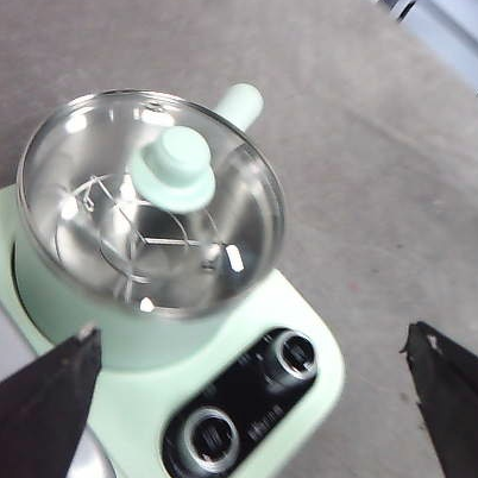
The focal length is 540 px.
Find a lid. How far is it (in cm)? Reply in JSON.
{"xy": [152, 205], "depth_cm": 29.8}
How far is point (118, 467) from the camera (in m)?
0.293
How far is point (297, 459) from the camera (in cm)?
40.9
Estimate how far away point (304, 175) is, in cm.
58.6
